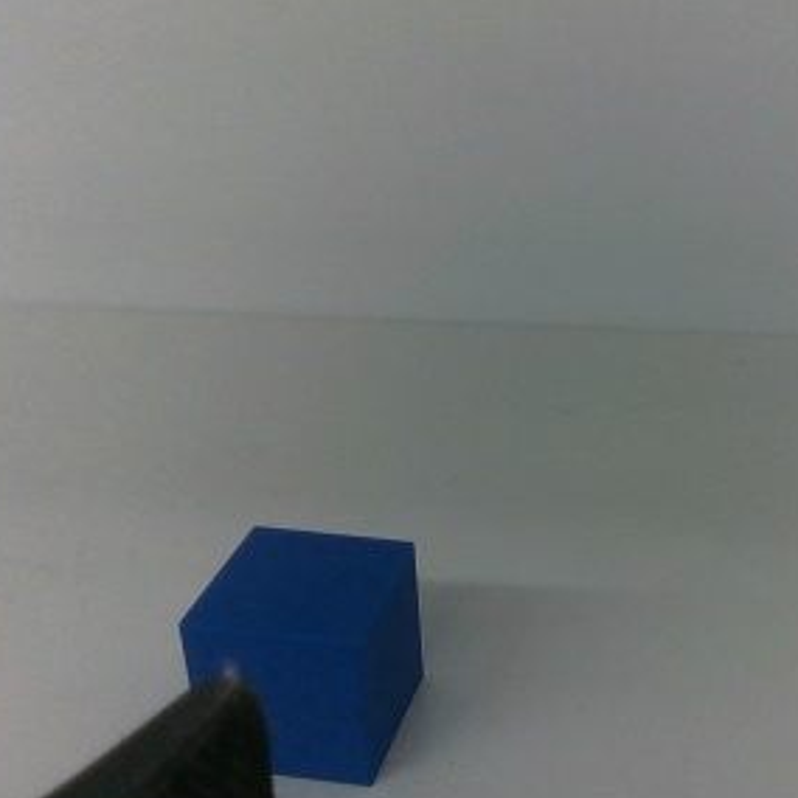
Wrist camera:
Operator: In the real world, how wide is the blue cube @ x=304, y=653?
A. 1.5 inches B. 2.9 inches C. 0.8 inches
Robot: B
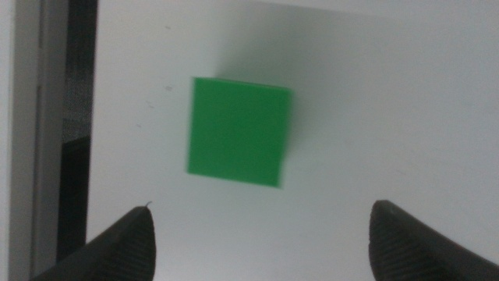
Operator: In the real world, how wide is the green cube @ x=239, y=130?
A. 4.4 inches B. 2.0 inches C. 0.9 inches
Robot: B
